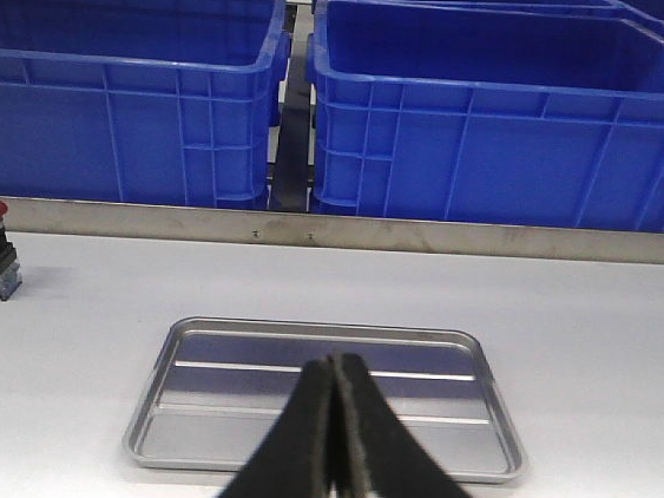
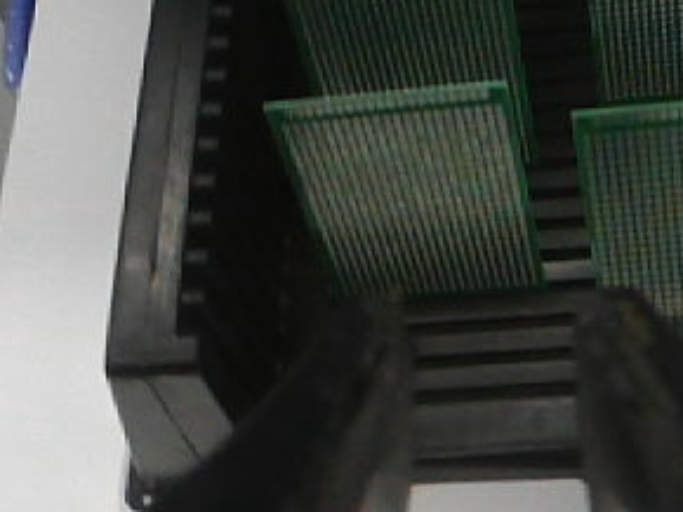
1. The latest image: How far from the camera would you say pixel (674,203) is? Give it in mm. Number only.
276
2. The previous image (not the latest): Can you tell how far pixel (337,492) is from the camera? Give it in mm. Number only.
96
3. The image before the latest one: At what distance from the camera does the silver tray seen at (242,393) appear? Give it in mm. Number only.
391
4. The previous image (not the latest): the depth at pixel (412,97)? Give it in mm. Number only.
527
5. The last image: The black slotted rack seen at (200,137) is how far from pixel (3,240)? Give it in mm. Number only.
127
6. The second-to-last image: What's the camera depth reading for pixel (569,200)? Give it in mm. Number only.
592
